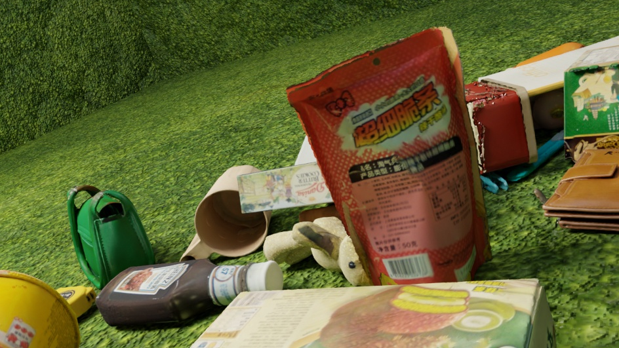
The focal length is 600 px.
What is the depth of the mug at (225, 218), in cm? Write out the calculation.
Edge pixels: (233, 166), (233, 257)
True size: about 11.1 cm
Size in the image = 257 - 166 = 91 px
Depth = focal length * true size / size in the image = 600 * 11.1 / 91 = 73.2 cm
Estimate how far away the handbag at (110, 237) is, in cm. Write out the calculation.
Edge pixels: (76, 186), (116, 275)
True size: about 12.1 cm
Size in the image = sqrt((116 - 76)^2 + (275 - 186)^2) = 98 px
Depth = focal length * true size / size in the image = 600 * 12.1 / 98 = 74.1 cm
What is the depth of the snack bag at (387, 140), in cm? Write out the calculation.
Edge pixels: (366, 51), (453, 282)
True size: about 19.2 cm
Size in the image = sqrt((453 - 366)^2 + (282 - 51)^2) = 247 px
Depth = focal length * true size / size in the image = 600 * 19.2 / 247 = 46.6 cm
